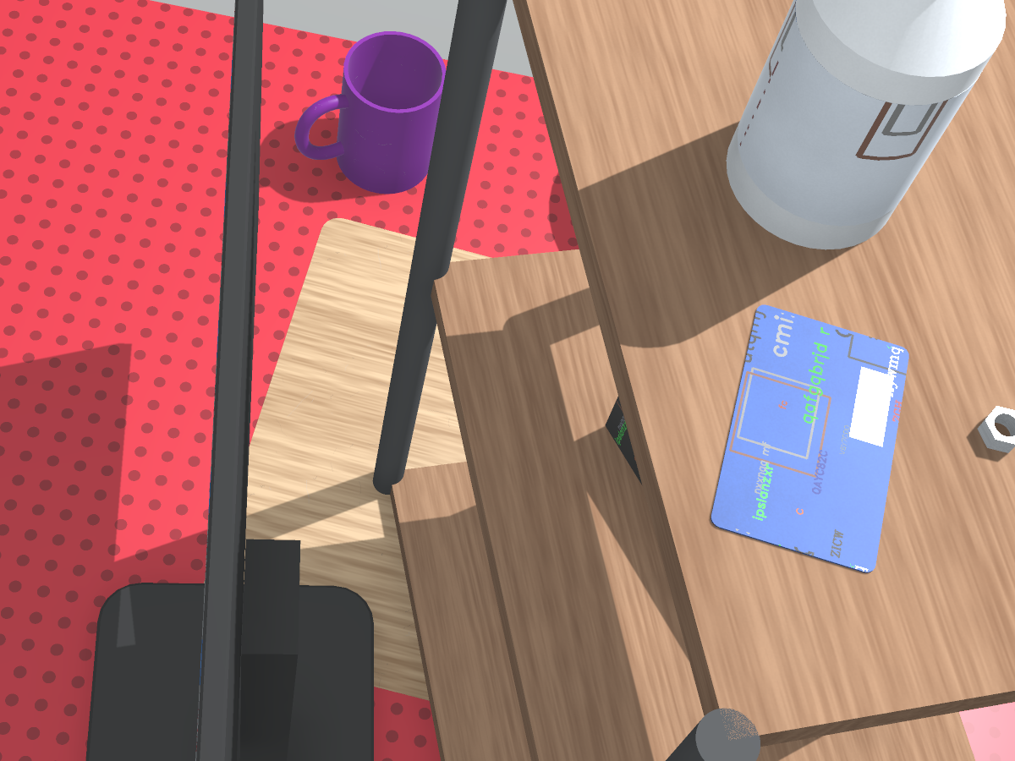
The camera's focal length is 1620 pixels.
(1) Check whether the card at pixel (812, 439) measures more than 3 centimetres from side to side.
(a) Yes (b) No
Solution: a
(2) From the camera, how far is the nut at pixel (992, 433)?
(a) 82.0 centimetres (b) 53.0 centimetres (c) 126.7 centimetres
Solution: b
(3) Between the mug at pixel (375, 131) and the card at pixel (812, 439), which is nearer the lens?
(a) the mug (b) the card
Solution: b
